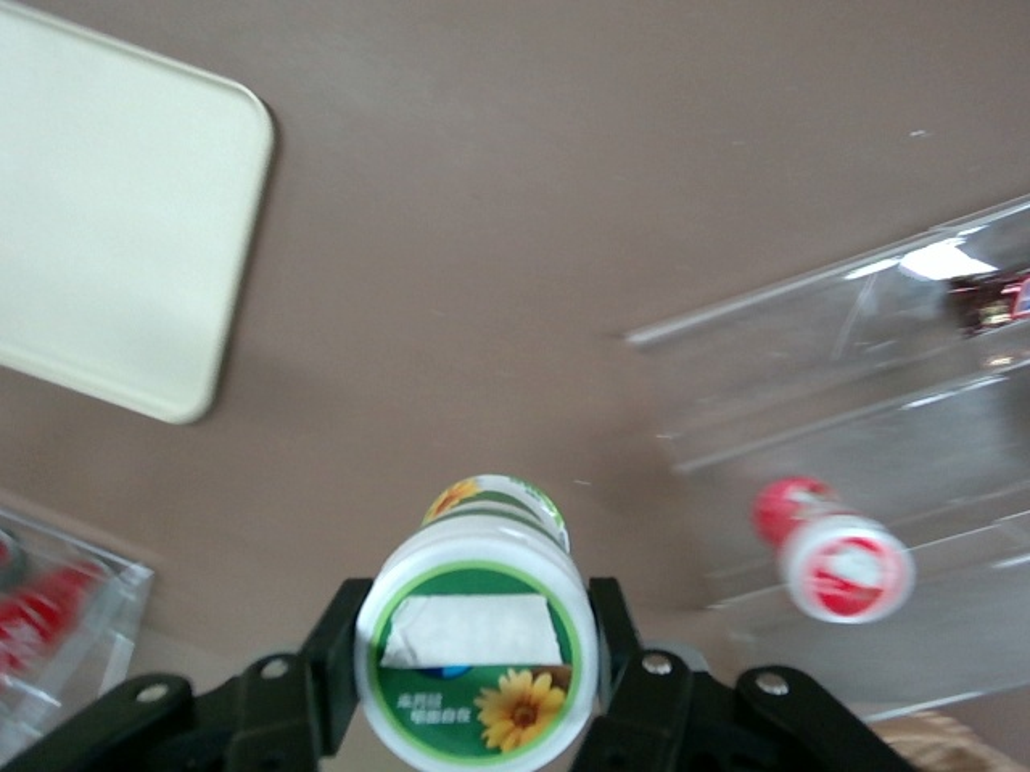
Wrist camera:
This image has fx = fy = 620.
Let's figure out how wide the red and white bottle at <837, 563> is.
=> About 5.5 centimeters, judging by the image.
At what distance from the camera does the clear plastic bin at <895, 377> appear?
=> It's roughly 45.9 centimeters from the lens.
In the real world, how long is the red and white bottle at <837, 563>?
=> Maybe 9.8 centimeters.
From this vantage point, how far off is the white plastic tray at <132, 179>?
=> Looks like 47.2 centimeters.
